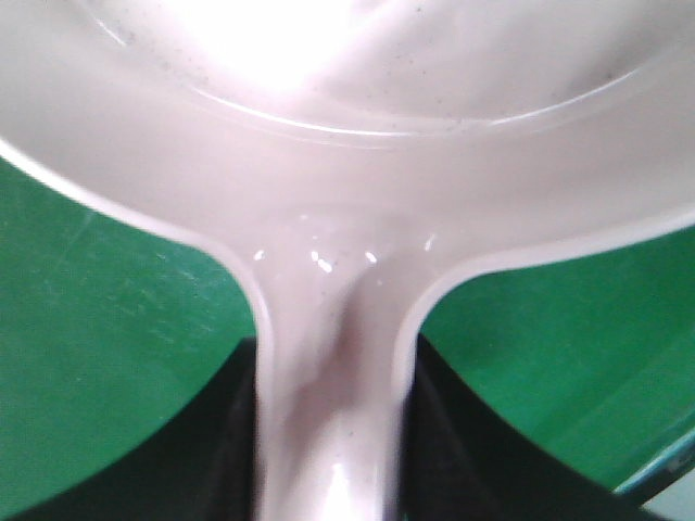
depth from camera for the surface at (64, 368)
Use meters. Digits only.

0.23

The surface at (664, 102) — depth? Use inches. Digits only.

4

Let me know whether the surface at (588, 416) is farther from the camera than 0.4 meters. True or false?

false

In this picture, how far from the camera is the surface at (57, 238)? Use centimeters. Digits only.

20

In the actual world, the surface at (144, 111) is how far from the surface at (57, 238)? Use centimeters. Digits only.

9

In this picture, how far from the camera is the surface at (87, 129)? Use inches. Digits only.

5

